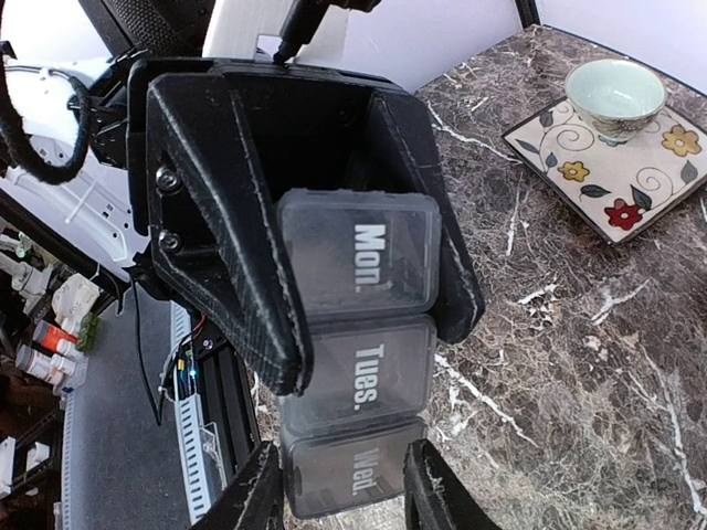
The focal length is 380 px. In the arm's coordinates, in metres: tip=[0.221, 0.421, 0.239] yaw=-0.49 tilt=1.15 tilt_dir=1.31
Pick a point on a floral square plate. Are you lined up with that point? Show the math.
Floral square plate: pixel (620, 184)
Spot straight below the gripper: (344, 457)
Error right in the image: about 0.214 m
Error up in the image: about 0.243 m
Image right, in the arm's axes = (cos(yaw), sin(yaw)) = (cos(-0.49), sin(-0.49)) = (0.882, -0.471)
Image up, in the arm's axes = (-sin(yaw), cos(yaw)) = (0.471, 0.882)
Move = error right * image right + error up * image up = 0.214 * (0.882, -0.471) + 0.243 * (0.471, 0.882) = (0.303, 0.114) m
Goal = tip + move = (0.221, 0.421) + (0.303, 0.114) = (0.524, 0.535) m
Length of the move = sqrt(0.303^2 + 0.114^2) = 0.324 m
Lined up (within 0.02 m)? 0.324 >= 0.02, so no
